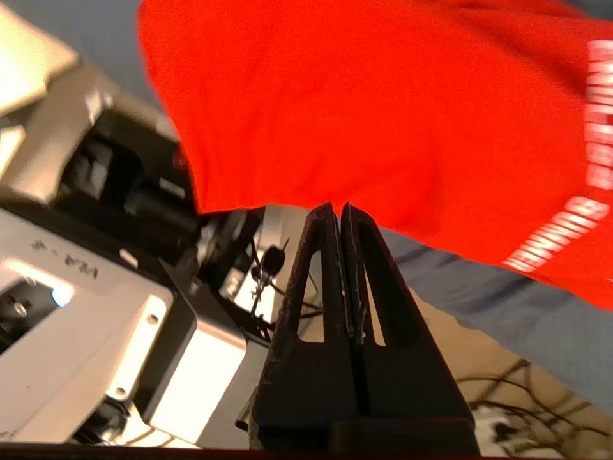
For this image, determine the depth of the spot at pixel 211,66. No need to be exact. About 0.20 metres.
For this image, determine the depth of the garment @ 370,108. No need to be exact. About 0.19 metres.
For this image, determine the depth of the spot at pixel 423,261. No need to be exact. About 0.31 metres.
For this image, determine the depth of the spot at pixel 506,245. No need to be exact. About 0.22 metres.
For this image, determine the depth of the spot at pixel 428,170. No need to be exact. About 0.20 metres.
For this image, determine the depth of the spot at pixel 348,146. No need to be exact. About 0.21 metres.
